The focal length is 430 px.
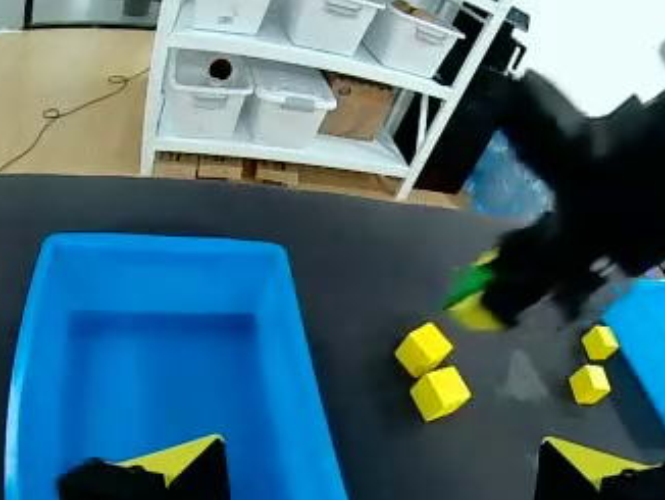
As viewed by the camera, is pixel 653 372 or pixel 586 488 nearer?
pixel 586 488

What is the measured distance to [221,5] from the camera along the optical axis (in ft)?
3.92

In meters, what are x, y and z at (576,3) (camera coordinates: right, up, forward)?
(1.308, 1.441, 1.845)

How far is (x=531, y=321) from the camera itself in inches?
17.58

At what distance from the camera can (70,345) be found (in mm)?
260

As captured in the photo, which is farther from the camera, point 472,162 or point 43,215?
point 472,162

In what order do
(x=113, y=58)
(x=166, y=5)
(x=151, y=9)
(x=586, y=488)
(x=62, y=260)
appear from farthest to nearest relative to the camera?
(x=151, y=9)
(x=113, y=58)
(x=166, y=5)
(x=62, y=260)
(x=586, y=488)

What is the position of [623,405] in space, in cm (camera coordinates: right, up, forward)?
(33.7, -17.7, 39.3)

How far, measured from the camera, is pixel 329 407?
29.9 cm

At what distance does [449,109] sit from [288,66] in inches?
26.40

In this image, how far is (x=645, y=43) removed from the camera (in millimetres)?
2034

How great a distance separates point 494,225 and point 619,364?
0.844 feet

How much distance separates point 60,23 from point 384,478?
128.44 inches

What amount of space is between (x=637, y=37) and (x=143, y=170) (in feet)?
9.45

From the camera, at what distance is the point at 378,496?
0.839ft

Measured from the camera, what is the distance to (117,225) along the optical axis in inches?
14.08

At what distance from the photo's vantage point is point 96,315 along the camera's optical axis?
285mm

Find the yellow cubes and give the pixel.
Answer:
(423, 347)
